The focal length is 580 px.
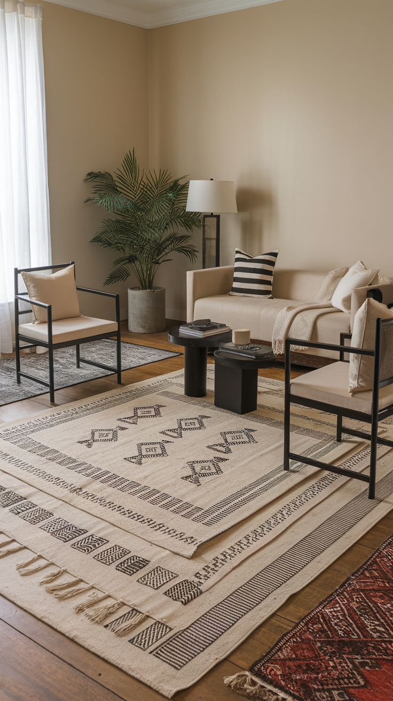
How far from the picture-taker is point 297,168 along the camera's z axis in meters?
5.46

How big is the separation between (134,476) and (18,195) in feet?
11.0

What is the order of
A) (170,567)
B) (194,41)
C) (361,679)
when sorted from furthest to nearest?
(194,41), (170,567), (361,679)

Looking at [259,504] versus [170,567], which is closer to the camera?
[170,567]

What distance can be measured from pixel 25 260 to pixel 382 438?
143 inches

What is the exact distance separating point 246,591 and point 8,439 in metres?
1.80

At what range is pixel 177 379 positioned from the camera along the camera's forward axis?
443 centimetres

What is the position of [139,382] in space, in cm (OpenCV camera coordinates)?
(-43, 24, 434)

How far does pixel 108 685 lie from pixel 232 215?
5.00m

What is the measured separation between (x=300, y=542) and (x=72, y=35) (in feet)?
17.2

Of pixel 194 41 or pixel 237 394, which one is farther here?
pixel 194 41

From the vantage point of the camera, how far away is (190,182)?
5.52 m

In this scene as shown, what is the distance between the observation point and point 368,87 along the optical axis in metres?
4.90

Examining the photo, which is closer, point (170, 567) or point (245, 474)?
point (170, 567)

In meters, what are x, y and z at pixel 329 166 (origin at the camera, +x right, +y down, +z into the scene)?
(1.19, -1.65, 5.24)

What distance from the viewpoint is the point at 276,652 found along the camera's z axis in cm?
172

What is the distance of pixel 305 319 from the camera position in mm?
4430

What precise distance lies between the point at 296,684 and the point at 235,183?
5.06 m

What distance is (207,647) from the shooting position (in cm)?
174

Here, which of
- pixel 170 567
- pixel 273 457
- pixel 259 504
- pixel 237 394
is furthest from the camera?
pixel 237 394

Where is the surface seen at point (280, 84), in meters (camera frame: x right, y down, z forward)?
(0.78, -2.47, 5.43)

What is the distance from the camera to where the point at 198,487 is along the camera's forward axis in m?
2.72

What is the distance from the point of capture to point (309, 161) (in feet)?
17.6
